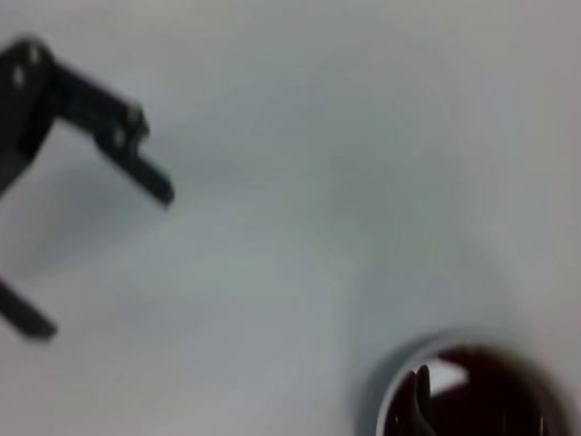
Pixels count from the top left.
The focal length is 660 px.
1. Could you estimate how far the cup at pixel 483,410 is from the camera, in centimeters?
Estimated at 32.0 cm.
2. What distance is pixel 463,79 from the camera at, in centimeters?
36.8 cm, roughly.
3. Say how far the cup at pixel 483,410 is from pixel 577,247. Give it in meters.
Around 0.096 m.
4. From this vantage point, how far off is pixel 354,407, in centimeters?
It's 32.6 cm away.
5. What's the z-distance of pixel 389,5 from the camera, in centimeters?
The camera is 38.4 cm from pixel 389,5.
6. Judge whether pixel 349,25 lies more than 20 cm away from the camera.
yep
